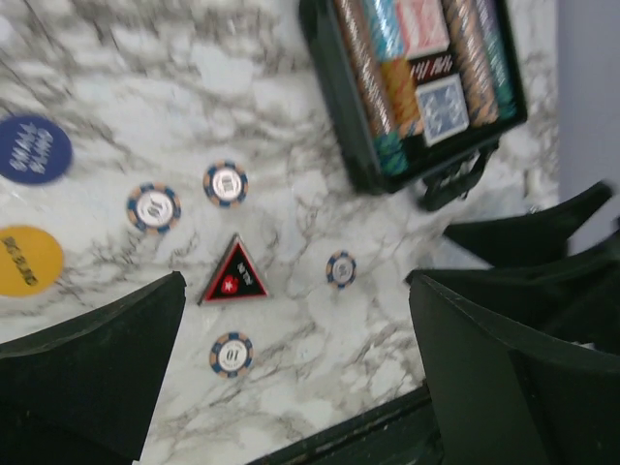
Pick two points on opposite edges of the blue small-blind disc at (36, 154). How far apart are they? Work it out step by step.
Actual span ≈ 4.6 cm
Endpoints: (36, 115), (36, 184)
Apparent span = 184 - 115 = 69 px
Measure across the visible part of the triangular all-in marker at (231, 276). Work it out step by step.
Actual span ≈ 4.6 cm
Endpoints: (227, 247), (234, 299)
Apparent span = √((234 - 227)² + (299 - 247)²) = 52 px
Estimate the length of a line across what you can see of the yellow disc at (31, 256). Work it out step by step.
Actual span ≈ 4.6 cm
Endpoints: (31, 227), (31, 294)
Apparent span = 294 - 227 = 67 px
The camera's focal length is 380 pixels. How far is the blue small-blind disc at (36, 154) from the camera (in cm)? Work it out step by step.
Distance = focal length · actual span / apparent span = 380 · 4.6 / 69 = 25.3 cm
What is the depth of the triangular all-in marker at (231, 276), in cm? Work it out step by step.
Distance = focal length · actual span / apparent span = 380 · 4.6 / 52 = 33.6 cm
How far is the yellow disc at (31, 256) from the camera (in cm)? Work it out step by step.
Distance = focal length · actual span / apparent span = 380 · 4.6 / 67 = 26.1 cm
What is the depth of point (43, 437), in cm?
7.3
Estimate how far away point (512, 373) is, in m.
0.07
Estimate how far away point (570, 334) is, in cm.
20.4
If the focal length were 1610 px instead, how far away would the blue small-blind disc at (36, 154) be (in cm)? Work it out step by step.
Distance = focal length · actual span / apparent span = 1610 · 4.6 / 69 = 107.3 cm
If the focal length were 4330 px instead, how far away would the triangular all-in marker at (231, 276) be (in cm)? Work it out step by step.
Distance = focal length · actual span / apparent span = 4330 · 4.6 / 52 = 383.0 cm
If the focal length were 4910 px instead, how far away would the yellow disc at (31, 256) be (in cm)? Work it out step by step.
Distance = focal length · actual span / apparent span = 4910 · 4.6 / 67 = 337.1 cm
